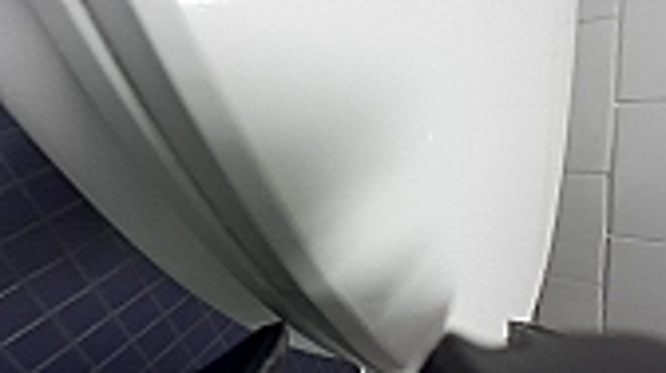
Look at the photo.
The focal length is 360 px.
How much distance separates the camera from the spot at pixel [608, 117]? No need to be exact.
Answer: 36 cm
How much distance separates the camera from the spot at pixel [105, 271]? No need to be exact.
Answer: 47 cm
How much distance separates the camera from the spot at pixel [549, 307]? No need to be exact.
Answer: 51 cm
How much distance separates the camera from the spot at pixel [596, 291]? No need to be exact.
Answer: 45 cm
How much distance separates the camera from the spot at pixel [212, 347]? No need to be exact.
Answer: 60 cm
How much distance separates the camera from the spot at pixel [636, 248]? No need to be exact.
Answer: 40 cm
